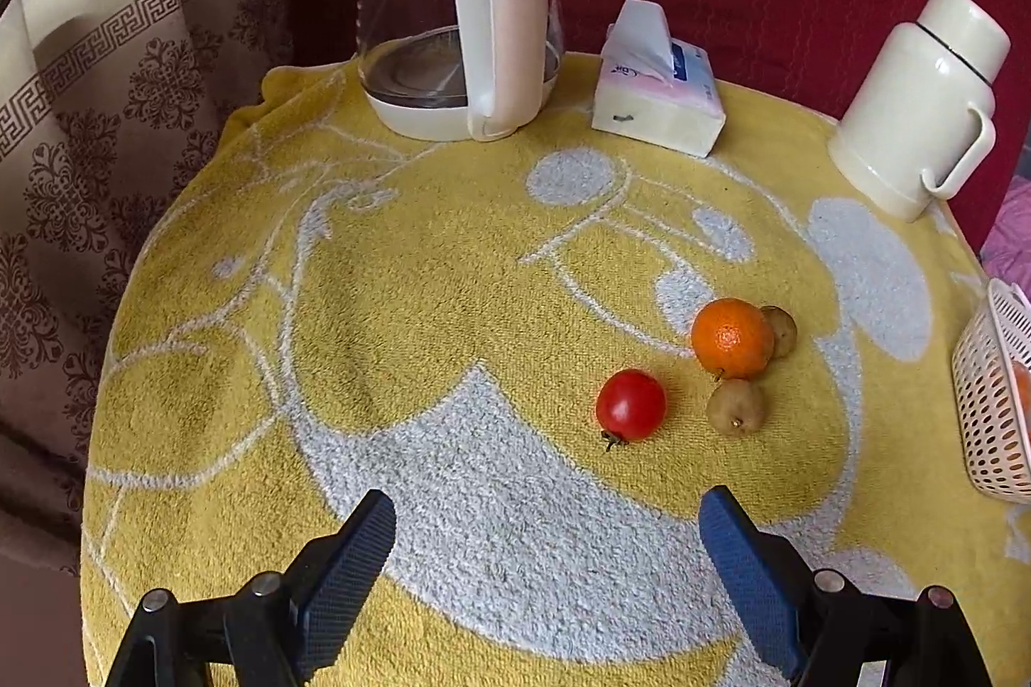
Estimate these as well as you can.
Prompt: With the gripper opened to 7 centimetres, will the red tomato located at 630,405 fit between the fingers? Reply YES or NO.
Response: YES

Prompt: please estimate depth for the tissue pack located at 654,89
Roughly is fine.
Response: 24 centimetres

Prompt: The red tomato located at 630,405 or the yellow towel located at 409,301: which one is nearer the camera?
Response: the red tomato

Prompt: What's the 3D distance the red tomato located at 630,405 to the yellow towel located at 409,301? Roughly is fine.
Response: 11 centimetres

